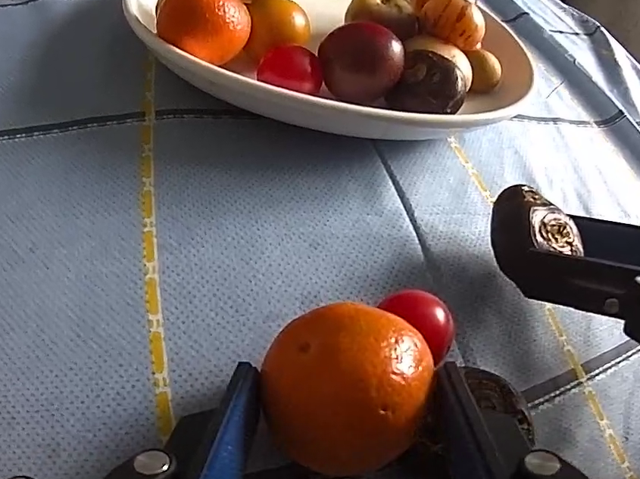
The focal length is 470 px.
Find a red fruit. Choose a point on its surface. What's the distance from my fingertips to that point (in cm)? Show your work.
Where the fingertips would meet: pixel (345, 382), depth ≈ 13.1 cm
Red fruit: pixel (413, 306), depth ≈ 14.6 cm
Forward = object depth - fingertip depth = 14.6 - 13.1 = 1.5 cm
Right of the fingertips ≈ 2.1 cm
Down from the fingertips ≈ -2.1 cm
Straight-line distance = √(forward² + right² + down²) = √(1.5² + 2.1² + (-2.1)²) = 3.3 cm
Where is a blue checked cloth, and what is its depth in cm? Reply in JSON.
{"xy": [39, 244], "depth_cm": 14.7}
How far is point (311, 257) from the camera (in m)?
0.175
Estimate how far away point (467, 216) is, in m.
0.212
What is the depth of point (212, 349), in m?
0.144
